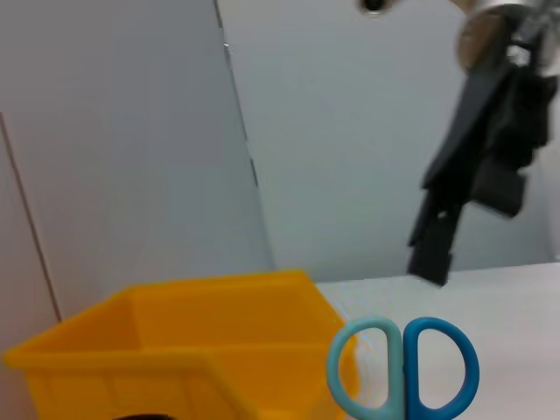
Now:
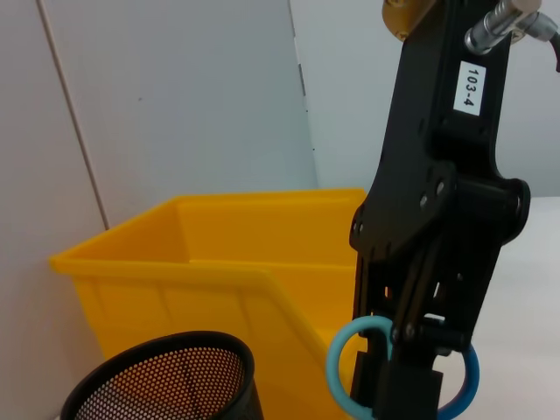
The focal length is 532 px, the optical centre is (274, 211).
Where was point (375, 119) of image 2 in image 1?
[323, 204]
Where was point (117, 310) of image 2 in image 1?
[67, 401]
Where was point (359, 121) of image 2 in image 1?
[308, 206]
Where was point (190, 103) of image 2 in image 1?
[144, 198]
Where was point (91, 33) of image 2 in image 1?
[48, 140]
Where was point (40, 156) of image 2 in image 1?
out of view
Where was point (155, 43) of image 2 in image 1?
[109, 145]
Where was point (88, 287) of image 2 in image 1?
[39, 380]
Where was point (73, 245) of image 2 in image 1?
[25, 339]
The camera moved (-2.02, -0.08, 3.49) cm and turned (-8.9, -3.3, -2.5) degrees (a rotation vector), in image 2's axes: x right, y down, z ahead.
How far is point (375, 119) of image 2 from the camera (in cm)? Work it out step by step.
Same point in image 1: (323, 204)
Lens distortion: small
With the camera's turn undone = (323, 204) rotated by (8.9, 3.3, 2.5) degrees = (357, 123)
Shift in x = 357 − 375 = -18 px
Pixels from centre = 357 − 274 = 83 px
Depth = (focal length × move right − pixels from centre × move ahead) ÷ shift = (532 × (-2.02) − 83 × 3.49) ÷ (-18) = (-1074.64 − 289.67) ÷ (-18) = -1364.31 ÷ (-18) = 75.8 cm
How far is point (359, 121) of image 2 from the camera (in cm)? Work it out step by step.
Same point in image 1: (308, 206)
Lens distortion: small
With the camera's turn undone = (308, 206) rotated by (8.9, 3.3, 2.5) degrees = (342, 125)
Shift in x = 342 − 359 = -17 px
Pixels from centre = 342 − 274 = 68 px
Depth = (focal length × move right − pixels from centre × move ahead) ÷ shift = (532 × (-2.02) − 68 × 3.49) ÷ (-17) = (-1074.64 − 237.32) ÷ (-17) = -1311.96 ÷ (-17) = 77.2 cm
